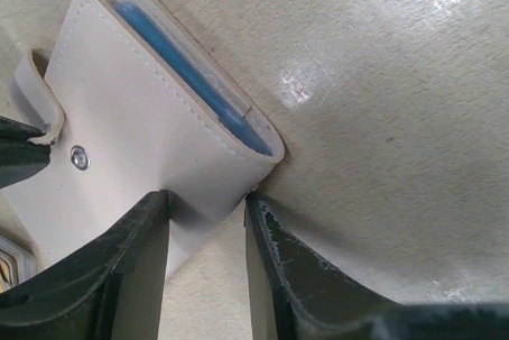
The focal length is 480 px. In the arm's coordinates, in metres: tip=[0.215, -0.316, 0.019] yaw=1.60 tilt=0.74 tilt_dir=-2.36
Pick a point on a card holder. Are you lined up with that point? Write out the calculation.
Card holder: pixel (142, 138)
Spot straight below the gripper: (205, 205)
Error right in the image ≈ -0.019 m
Error up in the image ≈ 0.020 m
Image right, in the arm's axes = (cos(yaw), sin(yaw)) = (cos(1.60), sin(1.60)) = (-0.029, 1.000)
Image up, in the arm's axes = (-sin(yaw), cos(yaw)) = (-1.000, -0.029)
Move = error right * image right + error up * image up = -0.019 * (-0.029, 1.000) + 0.020 * (-1.000, -0.029) = (-0.019, -0.020) m
Target = tip + move = (0.215, -0.316) + (-0.019, -0.020) = (0.196, -0.336) m
Distance to move = sqrt((-0.019)^2 + (-0.020)^2) = 0.028 m
Lined up (within 0.02 m)? 0.028 >= 0.02, so no
